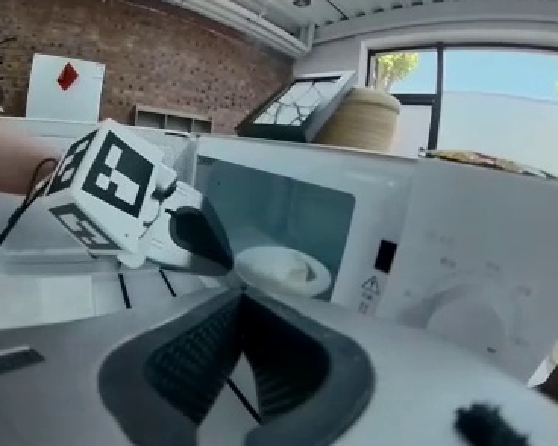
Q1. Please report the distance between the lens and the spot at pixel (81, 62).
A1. about 958 millimetres

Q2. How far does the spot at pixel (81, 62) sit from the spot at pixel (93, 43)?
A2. about 731 millimetres

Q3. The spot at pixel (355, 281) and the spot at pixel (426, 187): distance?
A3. about 95 millimetres

